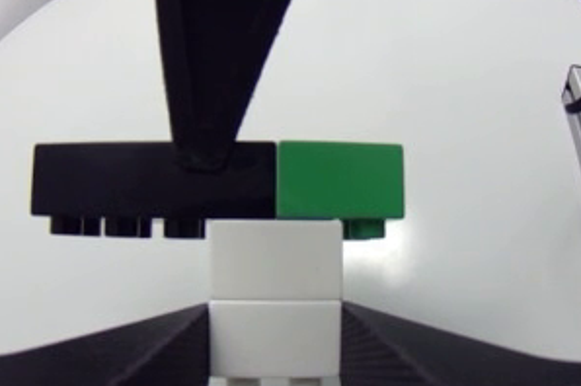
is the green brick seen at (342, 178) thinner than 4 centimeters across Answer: Yes.
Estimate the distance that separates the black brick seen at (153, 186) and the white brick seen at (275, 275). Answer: 3.7 centimeters.
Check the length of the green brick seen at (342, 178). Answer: 3.2 centimeters.
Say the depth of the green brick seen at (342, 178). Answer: 10.8 centimeters.
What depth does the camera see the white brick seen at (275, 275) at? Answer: 10.4 centimeters.
